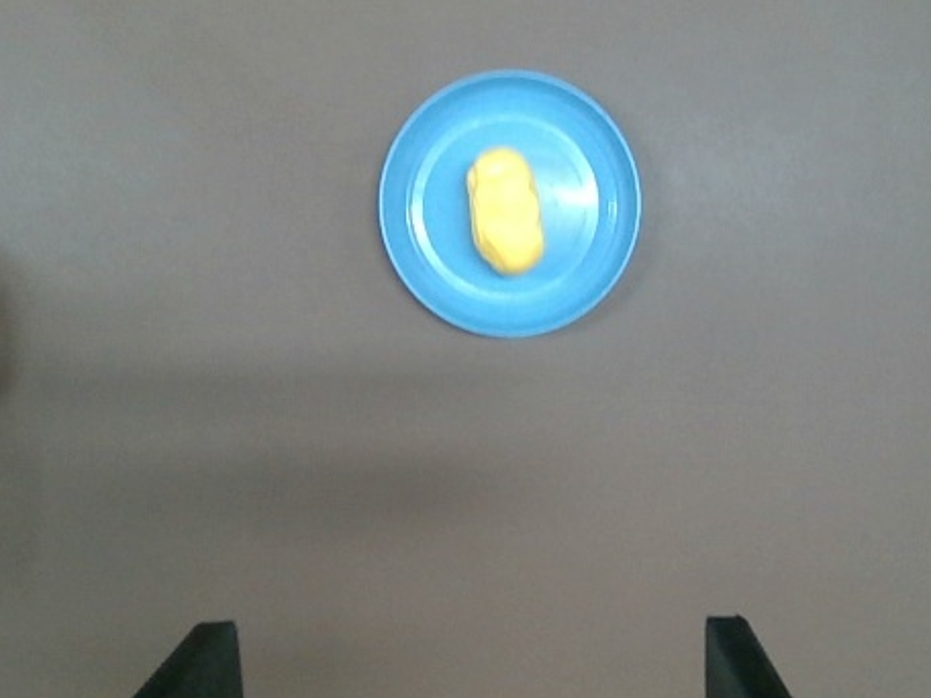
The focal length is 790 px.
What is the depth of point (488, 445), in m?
0.638
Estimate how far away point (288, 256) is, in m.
0.625
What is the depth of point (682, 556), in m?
0.644
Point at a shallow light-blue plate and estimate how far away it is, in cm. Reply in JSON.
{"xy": [535, 115], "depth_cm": 60.0}
